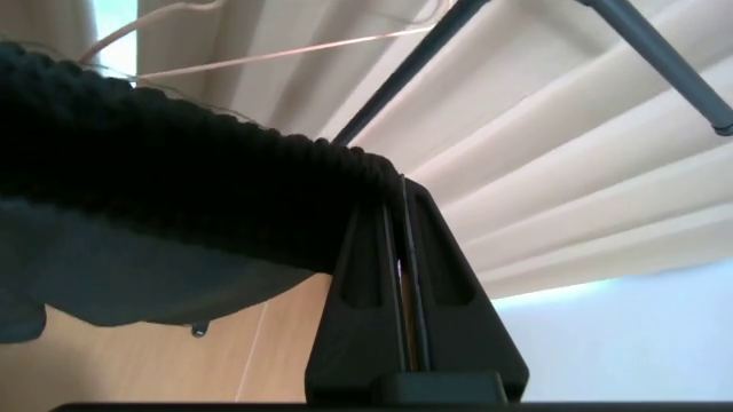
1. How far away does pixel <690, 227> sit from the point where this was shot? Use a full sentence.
Pixel <690, 227> appears at a camera distance of 86.3 cm.
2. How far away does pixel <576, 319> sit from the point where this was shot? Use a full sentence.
Pixel <576, 319> appears at a camera distance of 115.7 cm.
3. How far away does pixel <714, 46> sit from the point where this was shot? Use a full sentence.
Pixel <714, 46> appears at a camera distance of 49.5 cm.
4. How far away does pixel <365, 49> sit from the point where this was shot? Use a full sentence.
Pixel <365, 49> appears at a camera distance of 58.8 cm.
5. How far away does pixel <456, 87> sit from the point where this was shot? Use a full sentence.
Pixel <456, 87> appears at a camera distance of 65.9 cm.
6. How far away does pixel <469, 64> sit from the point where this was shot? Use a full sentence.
Pixel <469, 64> appears at a camera distance of 61.7 cm.
